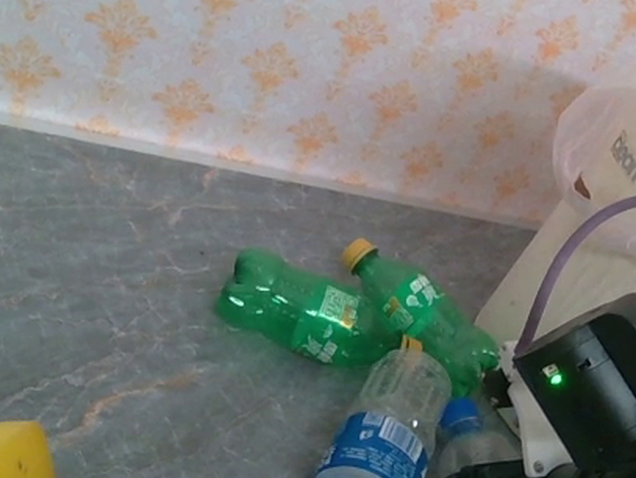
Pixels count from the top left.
Input: how far away is the point at (518, 219) from the point at (30, 119)
Answer in millimetres. Digits only.
Output: 594
Input: dist the point at (596, 353) to the point at (518, 250)? Answer in millimetres. Digits only.
Output: 500
Input: what is distance of the point at (413, 367) to the camera
Answer in millimetres. Digits only.
Output: 445
Input: If I'm looking through this camera, how far away is the point at (89, 449)? Answer in millimetres. Digits only.
Output: 371
Input: what's the real distance the point at (413, 367) to the point at (108, 267)
Answer in millimetres. Digits only.
Output: 240
Input: camera to the point at (30, 119) distance pls
Answer in millimetres. Digits only.
Output: 570
